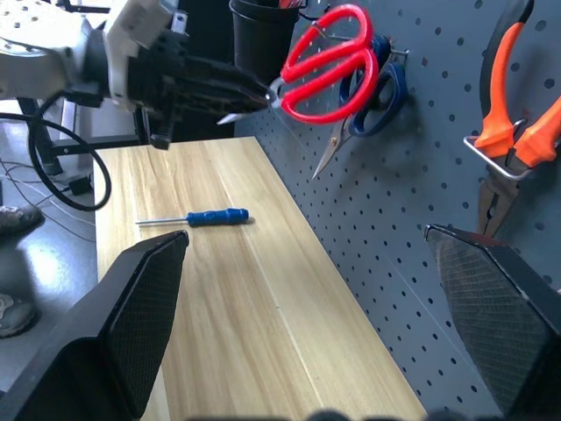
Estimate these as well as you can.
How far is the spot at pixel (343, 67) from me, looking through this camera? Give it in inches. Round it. 10 in.
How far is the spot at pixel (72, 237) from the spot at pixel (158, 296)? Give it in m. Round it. 1.41 m.
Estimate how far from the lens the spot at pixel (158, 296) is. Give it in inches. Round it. 3 in.
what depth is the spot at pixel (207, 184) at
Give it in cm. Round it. 56 cm.
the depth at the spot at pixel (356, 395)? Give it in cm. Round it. 34 cm.
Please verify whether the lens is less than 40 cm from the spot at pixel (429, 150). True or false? True.
